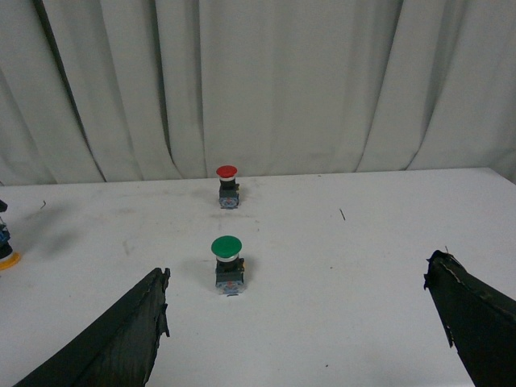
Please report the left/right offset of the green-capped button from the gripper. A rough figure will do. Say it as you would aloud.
left: five centimetres
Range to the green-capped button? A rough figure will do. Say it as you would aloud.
forty centimetres
